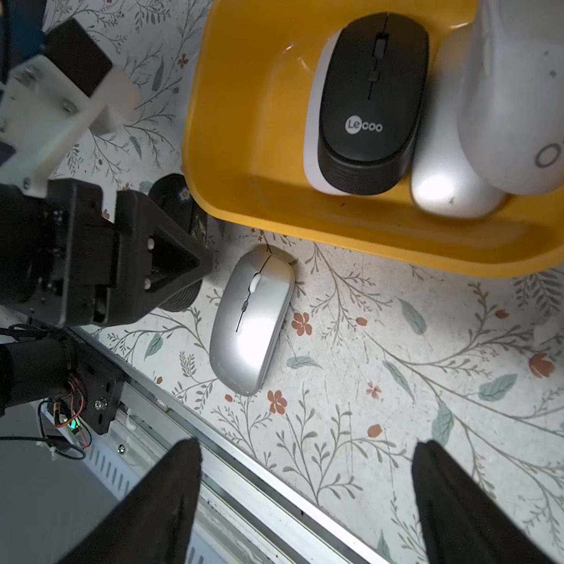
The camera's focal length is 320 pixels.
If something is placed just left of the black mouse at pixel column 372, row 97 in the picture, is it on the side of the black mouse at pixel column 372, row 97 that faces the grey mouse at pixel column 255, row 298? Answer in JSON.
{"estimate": "yes"}
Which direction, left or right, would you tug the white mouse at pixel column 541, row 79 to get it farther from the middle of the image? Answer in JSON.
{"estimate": "right"}
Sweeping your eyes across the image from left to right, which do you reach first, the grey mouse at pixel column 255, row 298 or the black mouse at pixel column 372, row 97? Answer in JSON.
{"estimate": "the grey mouse"}
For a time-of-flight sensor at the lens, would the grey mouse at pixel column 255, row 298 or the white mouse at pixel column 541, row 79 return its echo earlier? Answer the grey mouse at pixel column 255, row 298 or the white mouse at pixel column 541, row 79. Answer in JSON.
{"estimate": "the white mouse"}
